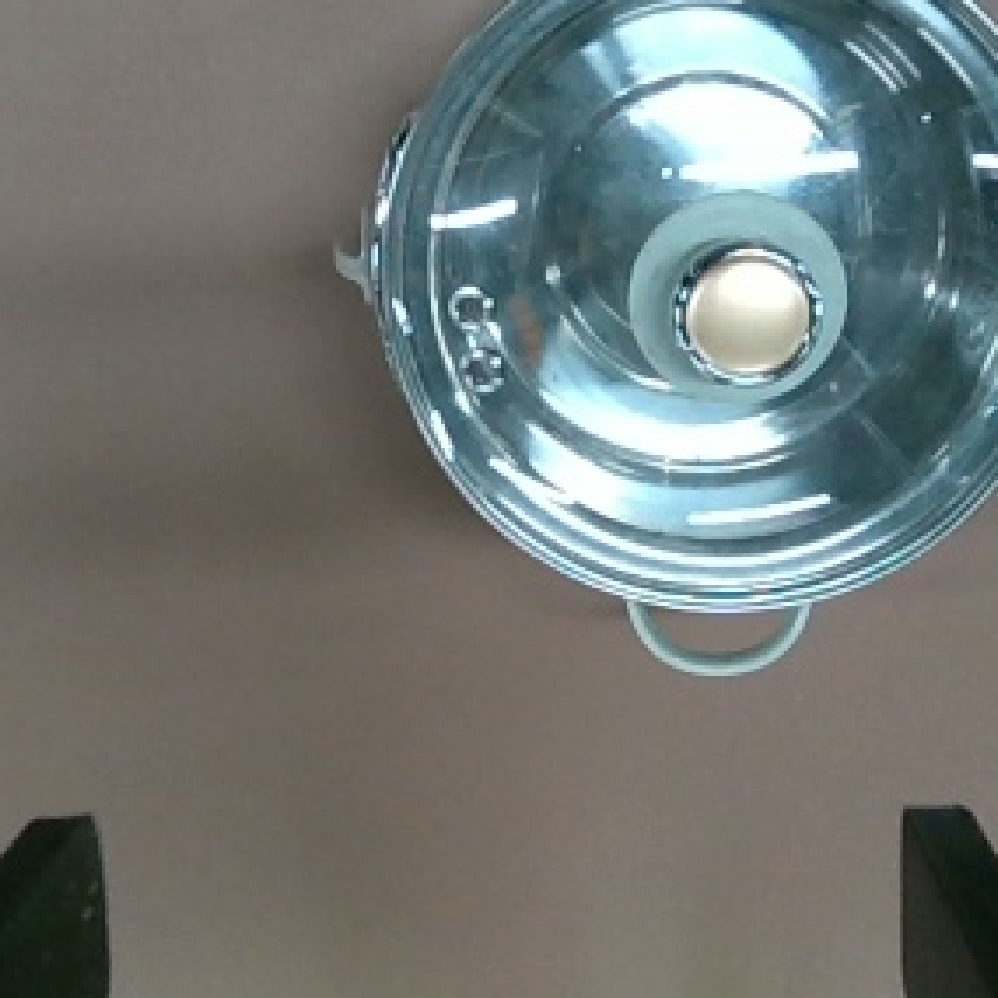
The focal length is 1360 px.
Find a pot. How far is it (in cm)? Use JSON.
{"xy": [737, 309], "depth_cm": 41.1}
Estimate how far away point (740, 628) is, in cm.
60.0
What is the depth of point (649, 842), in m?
0.660
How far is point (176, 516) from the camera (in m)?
0.623
